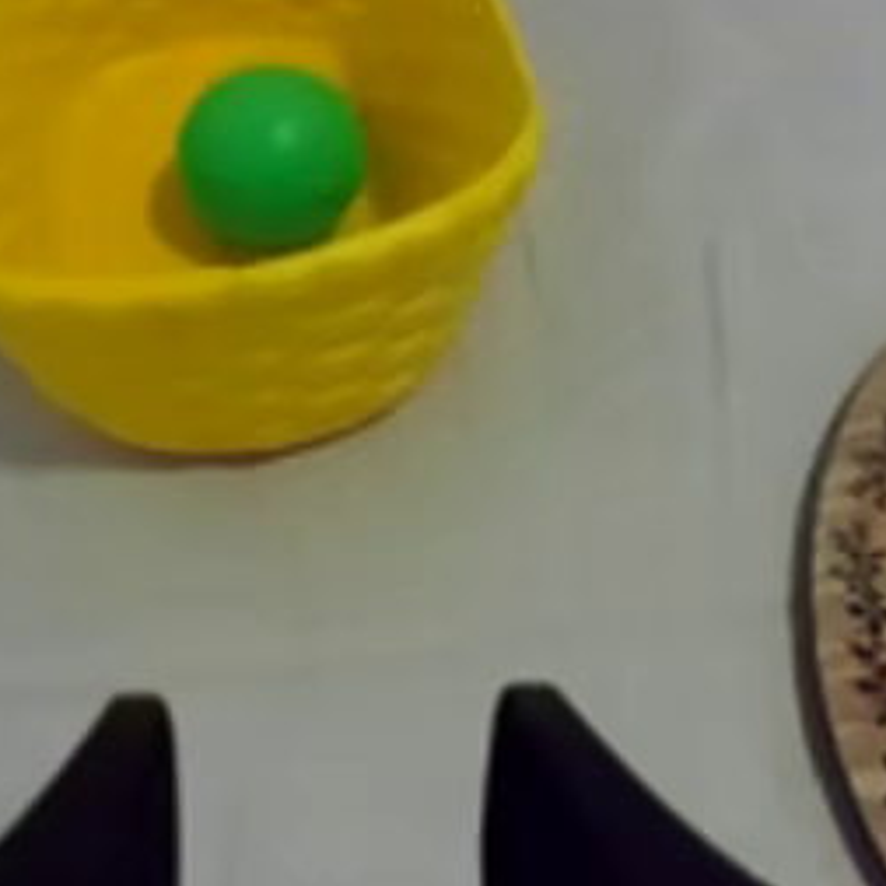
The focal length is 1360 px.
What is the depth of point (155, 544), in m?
0.47
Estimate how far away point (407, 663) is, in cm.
44.1
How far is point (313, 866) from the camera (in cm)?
40.8
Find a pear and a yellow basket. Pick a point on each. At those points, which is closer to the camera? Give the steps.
Pear: pixel (271, 152), depth ≈ 45.9 cm
Yellow basket: pixel (190, 369), depth ≈ 41.0 cm
Compare the depths: 41.0 < 45.9
Closer to the camera: yellow basket
